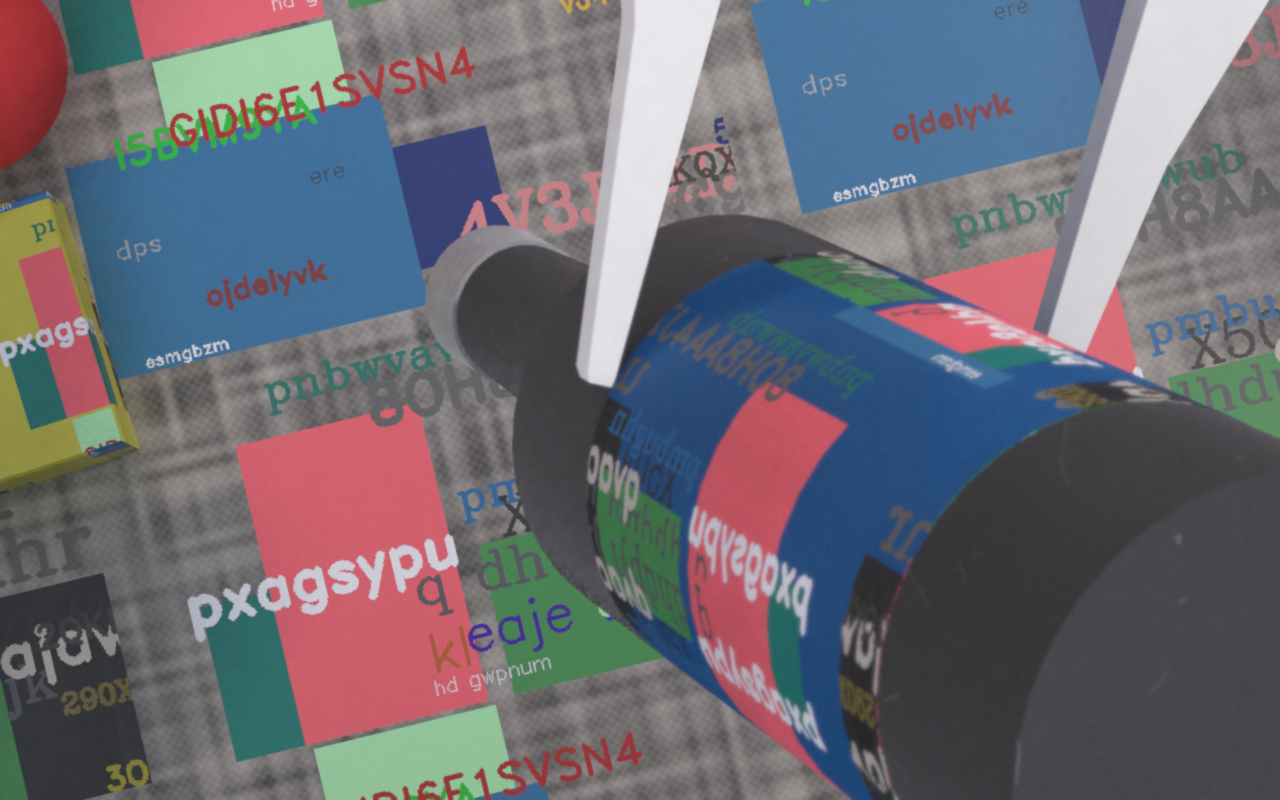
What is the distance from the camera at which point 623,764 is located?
0.955 m

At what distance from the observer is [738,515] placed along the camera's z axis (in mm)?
538

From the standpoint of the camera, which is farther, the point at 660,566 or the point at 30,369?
the point at 30,369

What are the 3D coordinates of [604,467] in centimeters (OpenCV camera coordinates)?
(-0.6, 1.1, 58.5)

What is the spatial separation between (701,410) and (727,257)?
0.048 m

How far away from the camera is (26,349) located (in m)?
0.935

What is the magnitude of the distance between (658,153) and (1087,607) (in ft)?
0.497

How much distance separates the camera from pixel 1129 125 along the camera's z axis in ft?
2.010

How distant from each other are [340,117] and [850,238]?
0.141 metres

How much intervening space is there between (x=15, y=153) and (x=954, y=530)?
1.641ft

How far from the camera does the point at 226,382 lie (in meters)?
0.963

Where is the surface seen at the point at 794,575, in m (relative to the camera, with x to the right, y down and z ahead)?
(0.022, 0.025, 0.519)

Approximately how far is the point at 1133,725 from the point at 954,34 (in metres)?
0.528

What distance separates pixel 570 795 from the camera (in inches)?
37.59

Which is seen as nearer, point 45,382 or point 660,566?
point 660,566

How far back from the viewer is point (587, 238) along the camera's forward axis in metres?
0.967

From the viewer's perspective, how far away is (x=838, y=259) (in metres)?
0.593

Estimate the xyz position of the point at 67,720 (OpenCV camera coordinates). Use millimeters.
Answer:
(-152, 85, 956)

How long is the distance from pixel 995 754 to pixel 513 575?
1.653ft

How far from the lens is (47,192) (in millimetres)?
939
